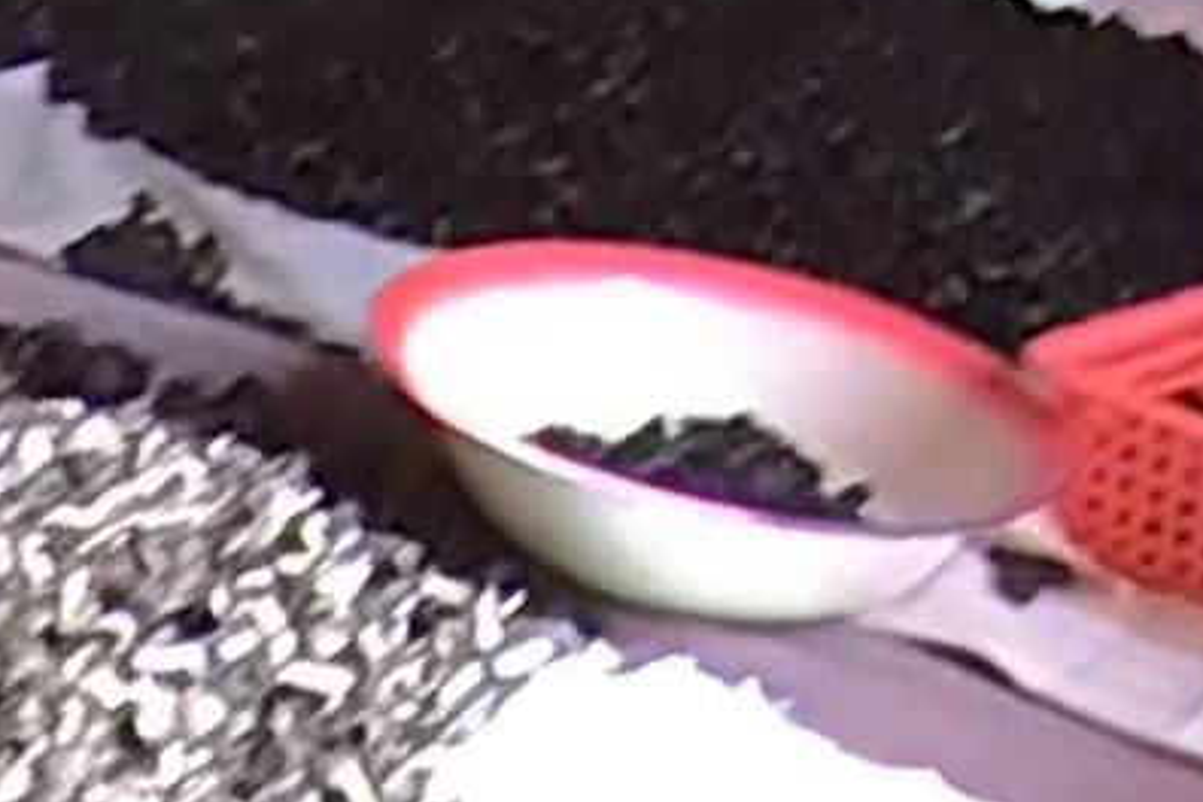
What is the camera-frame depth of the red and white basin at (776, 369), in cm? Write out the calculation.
Edges: (369, 342), (1056, 479)
Real size across the view ≈ 26.4 cm
Size in the image = sqrt((1056 - 369)^2 + (479 - 342)^2) = 701 px
Focal length ≈ 2380 px
Depth = focal length * real size / size in the image = 2380 * 26.4 / 701 = 89.6 cm
